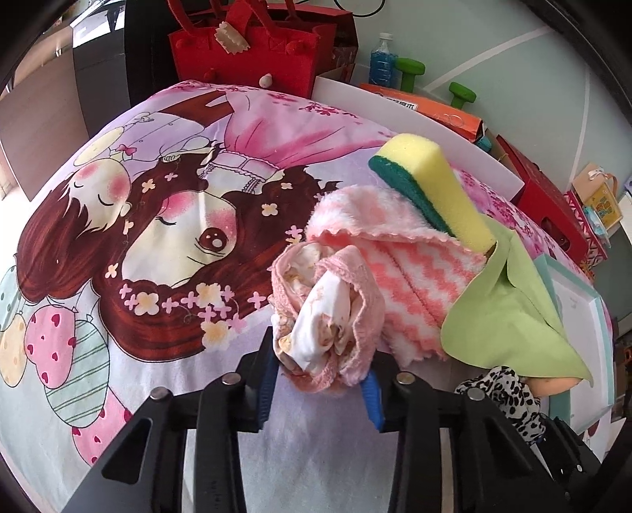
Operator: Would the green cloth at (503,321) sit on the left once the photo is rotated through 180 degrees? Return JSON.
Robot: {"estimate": "yes"}
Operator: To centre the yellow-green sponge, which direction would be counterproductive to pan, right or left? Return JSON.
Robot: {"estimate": "left"}
